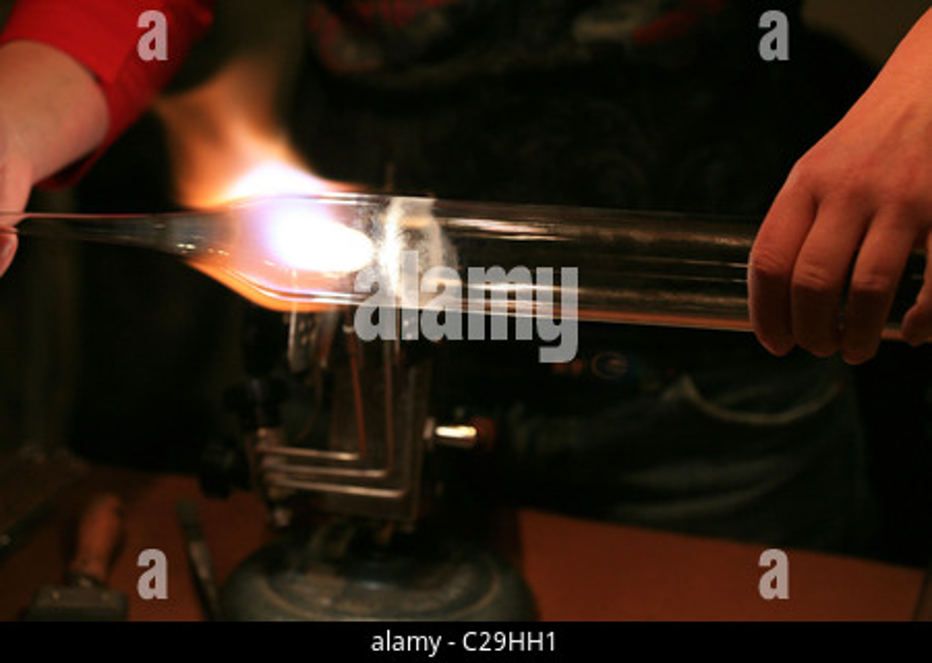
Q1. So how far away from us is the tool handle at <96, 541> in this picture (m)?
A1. Roughly 0.961 m

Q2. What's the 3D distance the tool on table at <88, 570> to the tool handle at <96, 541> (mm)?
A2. Roughly 37 mm

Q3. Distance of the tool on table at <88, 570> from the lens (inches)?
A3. Roughly 36.5 in

